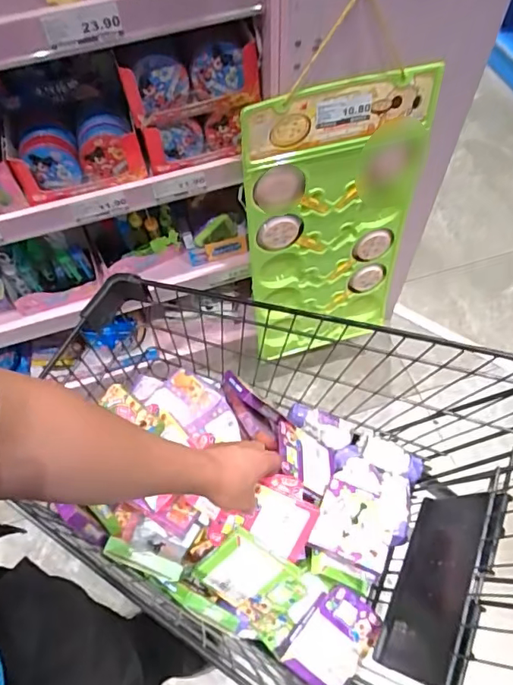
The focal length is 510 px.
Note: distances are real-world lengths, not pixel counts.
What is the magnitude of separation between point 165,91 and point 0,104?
258 millimetres

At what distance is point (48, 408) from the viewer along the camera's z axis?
35.6 centimetres

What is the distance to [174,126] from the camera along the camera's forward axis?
0.780 metres

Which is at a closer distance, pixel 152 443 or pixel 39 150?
pixel 152 443

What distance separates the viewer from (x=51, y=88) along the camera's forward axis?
76.5 cm

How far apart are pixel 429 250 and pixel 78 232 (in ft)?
3.238

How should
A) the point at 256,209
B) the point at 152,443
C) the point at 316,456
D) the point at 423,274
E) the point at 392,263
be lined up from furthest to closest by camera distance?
1. the point at 423,274
2. the point at 392,263
3. the point at 256,209
4. the point at 316,456
5. the point at 152,443

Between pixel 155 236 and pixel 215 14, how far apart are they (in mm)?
485

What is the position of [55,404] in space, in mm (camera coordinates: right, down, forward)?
(-144, 44, 362)

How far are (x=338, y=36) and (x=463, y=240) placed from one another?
39.26 inches

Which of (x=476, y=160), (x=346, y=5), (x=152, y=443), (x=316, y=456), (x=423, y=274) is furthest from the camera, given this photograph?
(x=476, y=160)

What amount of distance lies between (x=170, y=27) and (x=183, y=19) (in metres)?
0.019

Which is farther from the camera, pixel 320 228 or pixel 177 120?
pixel 320 228

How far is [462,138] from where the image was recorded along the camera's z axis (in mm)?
1697

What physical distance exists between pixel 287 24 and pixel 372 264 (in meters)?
0.527

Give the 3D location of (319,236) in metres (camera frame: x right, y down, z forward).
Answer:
(0.120, -0.203, 0.967)

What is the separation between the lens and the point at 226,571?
635 millimetres

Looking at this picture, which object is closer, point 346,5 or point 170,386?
point 346,5

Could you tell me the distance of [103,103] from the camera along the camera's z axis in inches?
30.81

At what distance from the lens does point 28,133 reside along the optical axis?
78.6 centimetres

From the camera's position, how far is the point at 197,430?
730 mm

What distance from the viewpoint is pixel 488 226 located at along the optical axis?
152.8 centimetres

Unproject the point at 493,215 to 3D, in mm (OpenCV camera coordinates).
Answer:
(722, -387, 1538)
